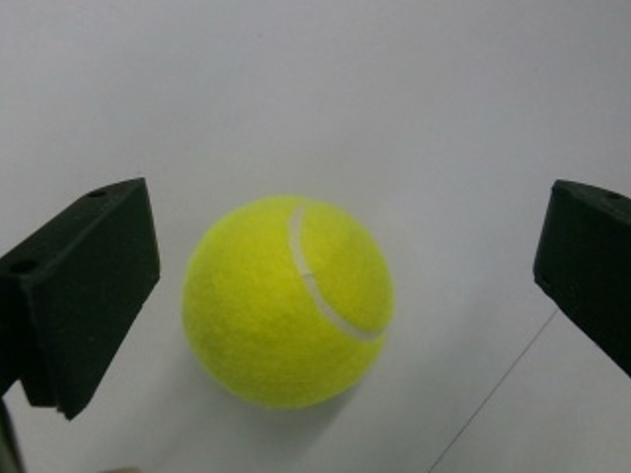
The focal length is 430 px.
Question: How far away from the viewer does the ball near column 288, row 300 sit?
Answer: 10.9 centimeters

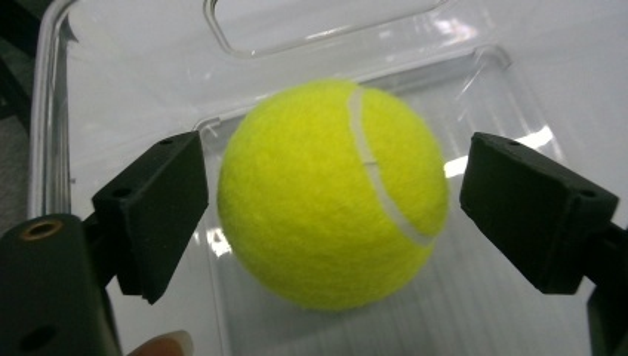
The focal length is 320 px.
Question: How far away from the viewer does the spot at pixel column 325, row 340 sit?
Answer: 11.8 centimeters

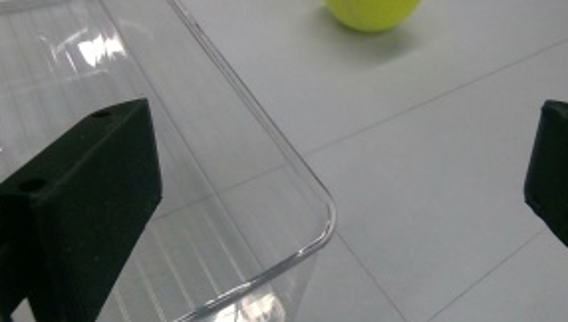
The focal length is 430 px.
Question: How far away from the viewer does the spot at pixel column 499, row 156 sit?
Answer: 22.4 centimeters

